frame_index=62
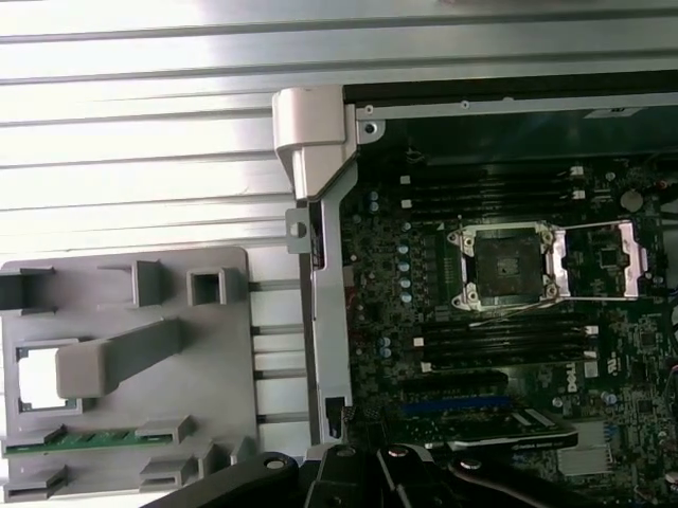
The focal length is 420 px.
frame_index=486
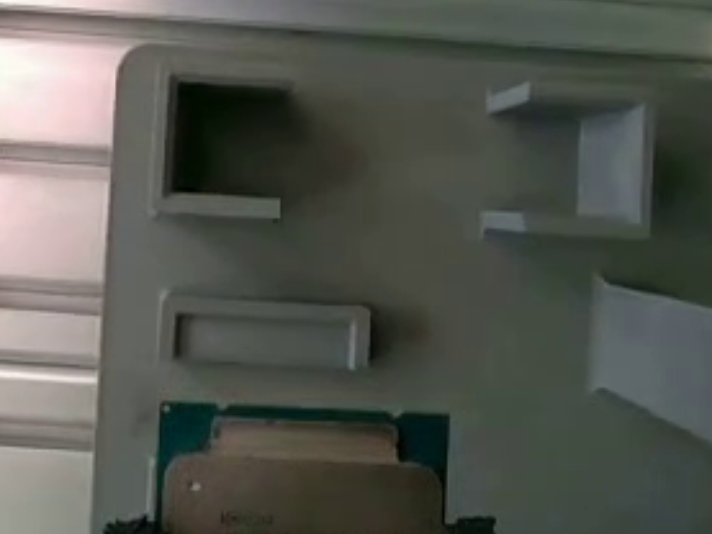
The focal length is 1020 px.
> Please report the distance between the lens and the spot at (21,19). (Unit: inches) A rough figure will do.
about 11 inches
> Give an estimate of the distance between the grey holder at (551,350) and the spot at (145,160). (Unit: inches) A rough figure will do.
about 5 inches
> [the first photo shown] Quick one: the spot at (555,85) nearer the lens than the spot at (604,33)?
yes
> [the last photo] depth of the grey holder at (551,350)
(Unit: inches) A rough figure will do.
about 12 inches
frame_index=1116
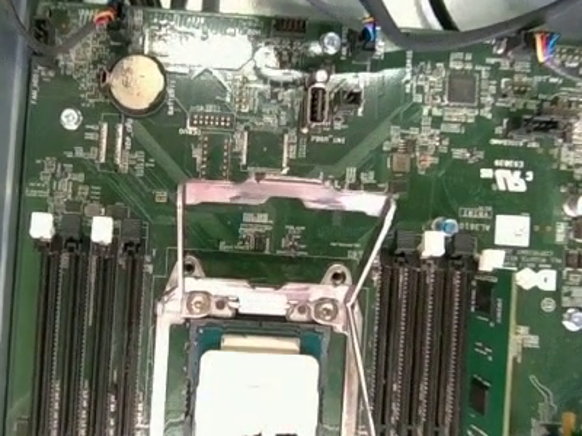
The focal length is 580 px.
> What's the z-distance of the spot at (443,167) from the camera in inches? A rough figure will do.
about 9 inches
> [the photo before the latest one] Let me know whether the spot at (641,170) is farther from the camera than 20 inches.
no
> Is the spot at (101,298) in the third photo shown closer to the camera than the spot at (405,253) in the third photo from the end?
yes
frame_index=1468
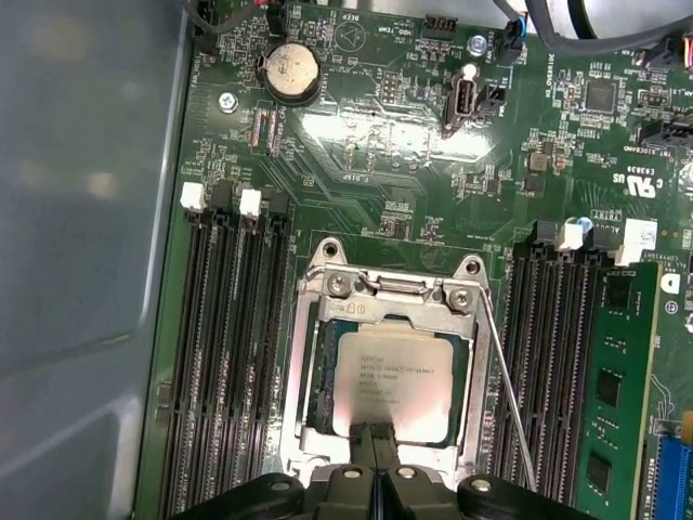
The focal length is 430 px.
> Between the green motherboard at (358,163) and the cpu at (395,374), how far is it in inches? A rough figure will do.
about 3 inches
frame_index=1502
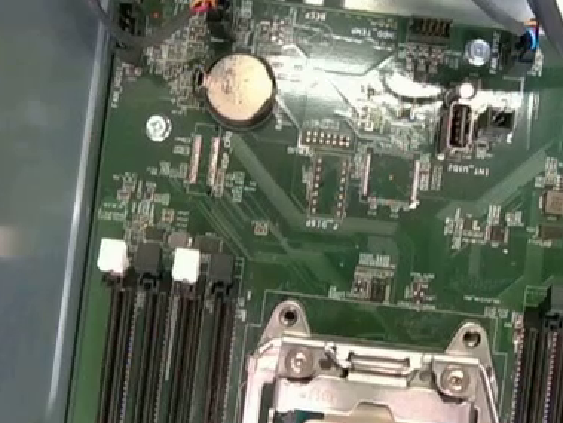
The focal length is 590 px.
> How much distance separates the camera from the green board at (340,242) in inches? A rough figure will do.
about 7 inches
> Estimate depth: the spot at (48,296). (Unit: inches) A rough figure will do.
about 6 inches
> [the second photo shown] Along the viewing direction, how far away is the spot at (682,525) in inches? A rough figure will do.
about 12 inches
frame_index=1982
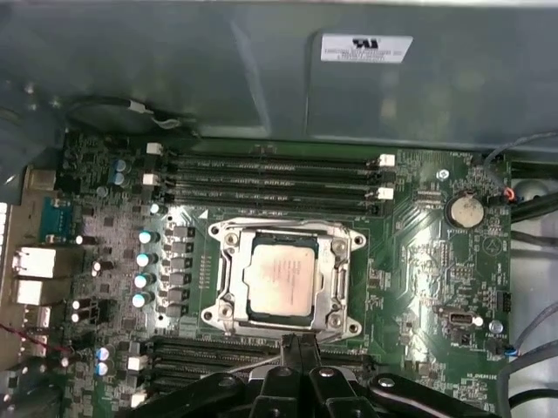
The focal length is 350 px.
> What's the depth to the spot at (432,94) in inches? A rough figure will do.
about 6 inches
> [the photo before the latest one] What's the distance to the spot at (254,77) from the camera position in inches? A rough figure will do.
about 7 inches
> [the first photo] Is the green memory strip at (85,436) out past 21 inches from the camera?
no
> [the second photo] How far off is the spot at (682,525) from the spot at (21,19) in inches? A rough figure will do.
about 10 inches
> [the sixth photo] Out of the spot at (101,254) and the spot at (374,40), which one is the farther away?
the spot at (101,254)
